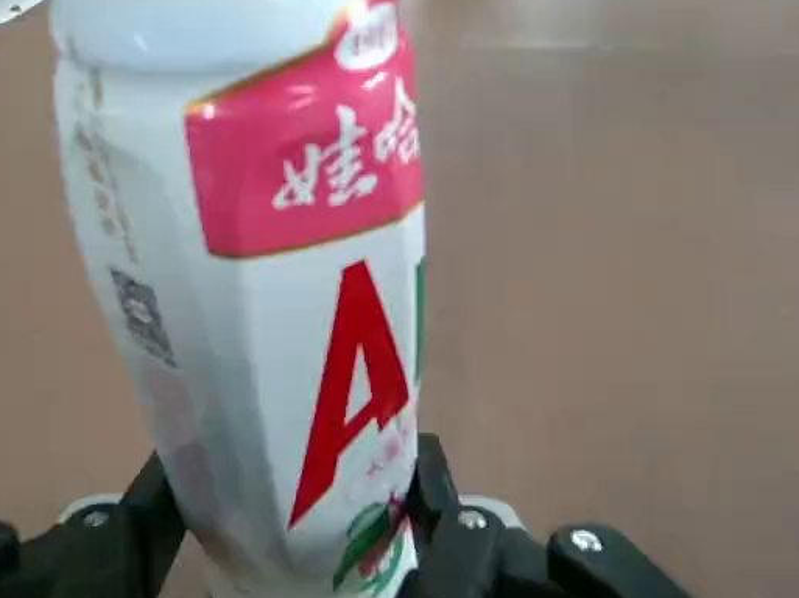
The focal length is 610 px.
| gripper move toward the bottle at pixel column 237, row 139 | Left 0.001 metres; up 0.075 metres; back 0.082 metres |
